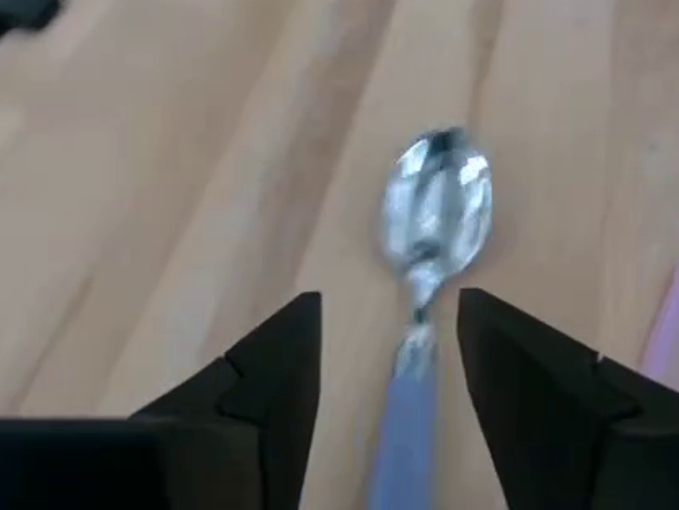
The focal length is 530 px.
How far across, left or right, is the thin pink handle @ (674, 315) from the jaws (inches)? Answer in JSON. Positive means right. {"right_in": 3.5}
How far ahead, along the approach direction, is the thin pink handle @ (674, 315) from the gripper fingers (inches)? Answer in JSON. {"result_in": 1.5}
Give the up/down error between the gripper's forward axis and the thin pink handle @ (674, 315), measured in the wrist camera view. Measure in inches. Answer in JSON. Count up as positive. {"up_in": -1.0}
